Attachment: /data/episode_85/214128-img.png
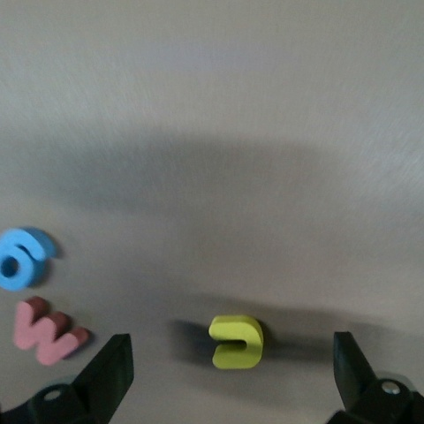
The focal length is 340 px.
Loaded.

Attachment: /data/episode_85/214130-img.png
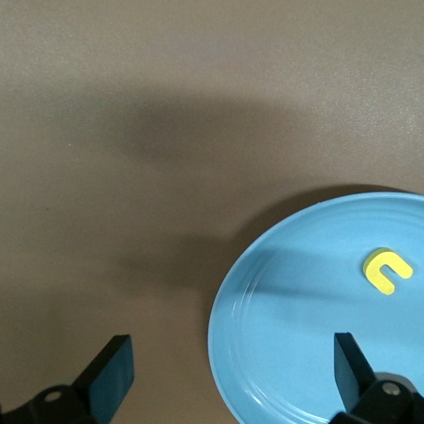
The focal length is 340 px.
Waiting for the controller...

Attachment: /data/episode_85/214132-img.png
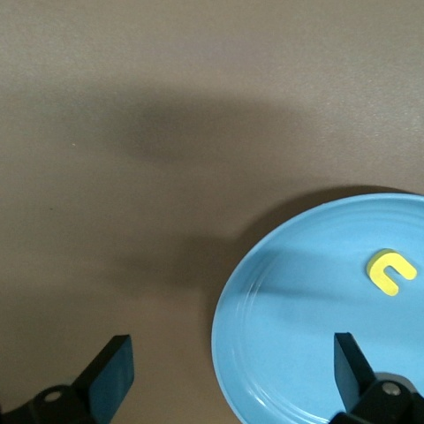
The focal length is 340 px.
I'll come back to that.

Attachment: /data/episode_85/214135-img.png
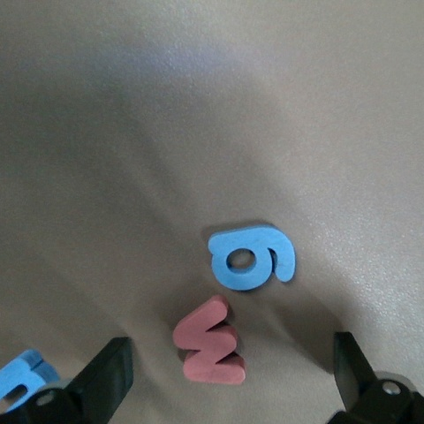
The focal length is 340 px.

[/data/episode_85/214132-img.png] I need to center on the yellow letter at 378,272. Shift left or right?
From what I can see, right.

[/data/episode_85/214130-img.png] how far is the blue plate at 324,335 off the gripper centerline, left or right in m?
Something like 0.056 metres right.

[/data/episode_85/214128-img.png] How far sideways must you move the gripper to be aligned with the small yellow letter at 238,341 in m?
About 0.002 metres right, I think.

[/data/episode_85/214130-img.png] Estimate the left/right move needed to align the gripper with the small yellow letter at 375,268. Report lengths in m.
That's 0.082 metres right.

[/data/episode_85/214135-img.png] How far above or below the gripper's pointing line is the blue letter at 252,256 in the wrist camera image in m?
Estimate: 0.044 metres up.

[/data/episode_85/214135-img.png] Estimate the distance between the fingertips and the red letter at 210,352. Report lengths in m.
Something like 0.028 metres.

